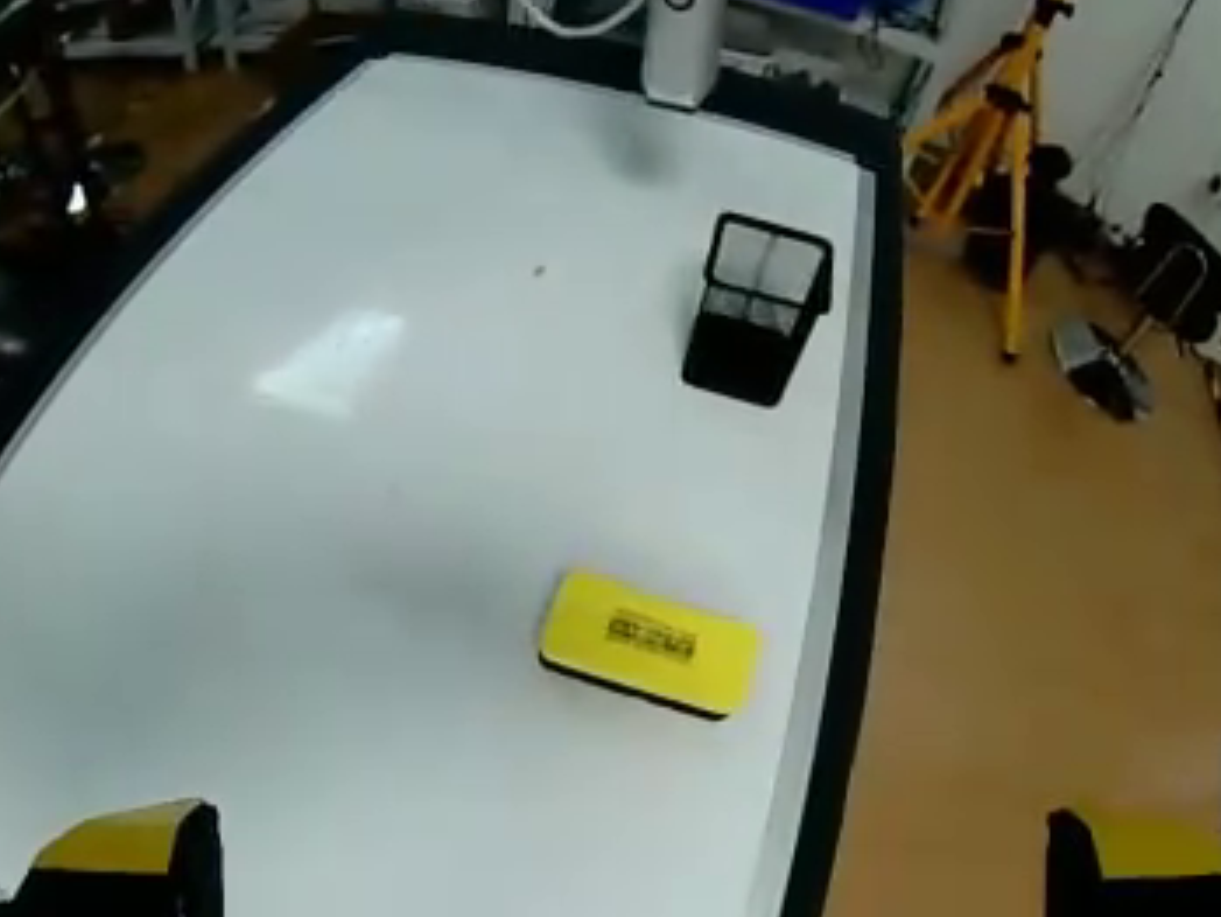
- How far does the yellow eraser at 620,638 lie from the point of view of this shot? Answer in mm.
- 376 millimeters, roughly.
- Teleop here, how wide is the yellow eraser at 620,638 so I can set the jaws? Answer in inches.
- About 2.1 inches.
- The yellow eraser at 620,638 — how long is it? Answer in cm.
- Roughly 11.1 centimeters.
